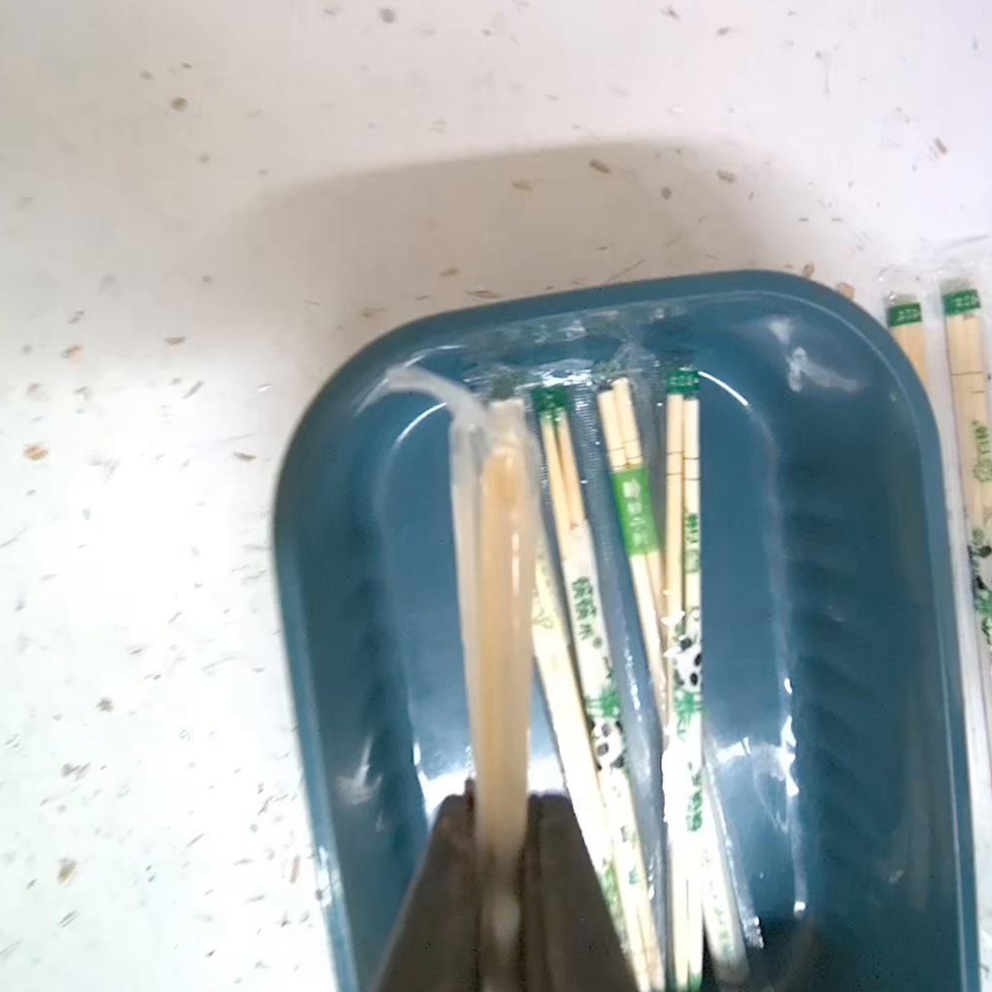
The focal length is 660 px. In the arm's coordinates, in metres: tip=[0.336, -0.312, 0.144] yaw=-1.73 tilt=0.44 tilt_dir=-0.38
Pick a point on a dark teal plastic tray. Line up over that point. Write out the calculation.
Dark teal plastic tray: pixel (834, 685)
Going straight down, the gripper lands at: (507, 826)
Offset right in the picture ≈ 0.118 m
Offset up in the picture ≈ -0.026 m, ignoring height (the point only appears above the landing spot because of the viewpoint)
Picture right, in the arm's axes = (cos(yaw), sin(yaw)) = (cos(-1.73), sin(-1.73)) = (-0.159, -0.987)
Picture up, in the arm's axes = (-sin(yaw), cos(yaw)) = (0.987, -0.159)
Move = offset right · picture right + offset up · picture up = 0.118 · (-0.159, -0.987) + (-0.026) · (0.987, -0.159) = (-0.044, -0.112) m
Goal = tip + move = (0.336, -0.312) + (-0.044, -0.112) = (0.292, -0.424) m
Distance to move = √((-0.044)² + (-0.112)²) = 0.120 m
Lined up before the move (within 0.02 m)? 0.120 ≥ 0.02, so no
